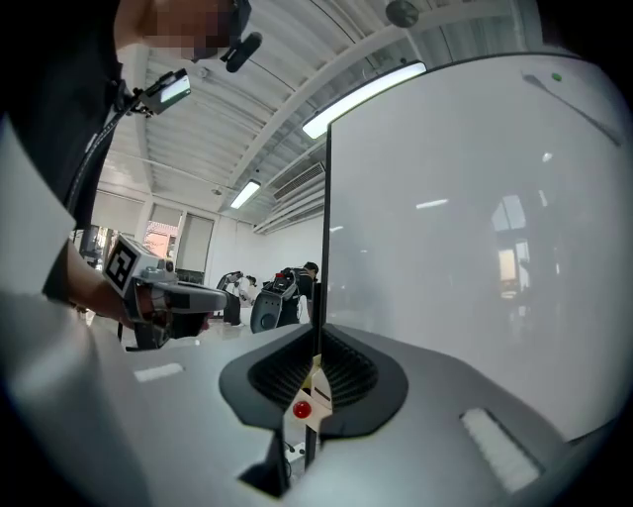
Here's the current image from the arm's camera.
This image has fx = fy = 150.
depth check: the spot at pixel [394, 308] beyond the spot at pixel [187, 216]? (yes/no) -> no
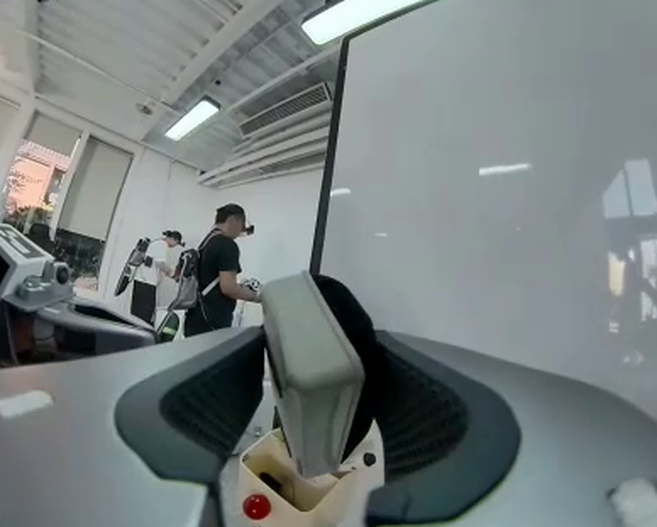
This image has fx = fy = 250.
depth check: the spot at pixel [166, 212] beyond the spot at pixel [275, 265]? (yes/no) -> yes
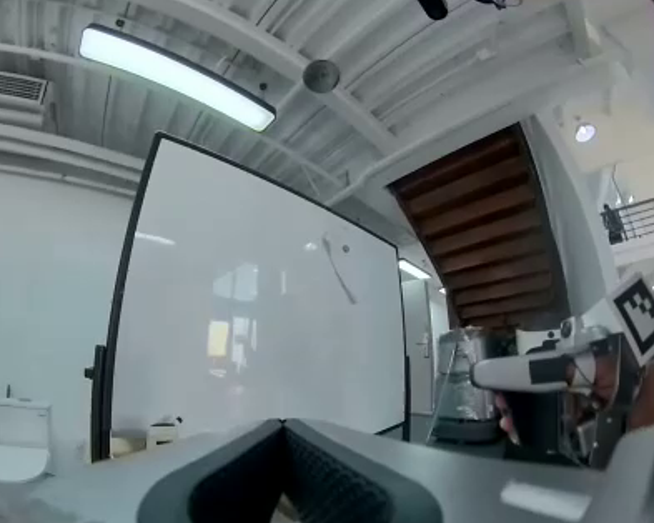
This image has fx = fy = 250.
depth check: the spot at pixel [431, 300] beyond the spot at pixel [118, 357]? (yes/no) -> yes
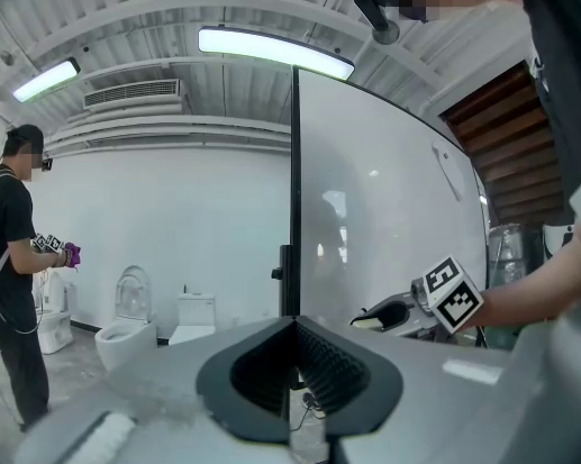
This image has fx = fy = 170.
depth check: the spot at pixel [365, 211] beyond the spot at pixel [219, 287]? (yes/no) -> no
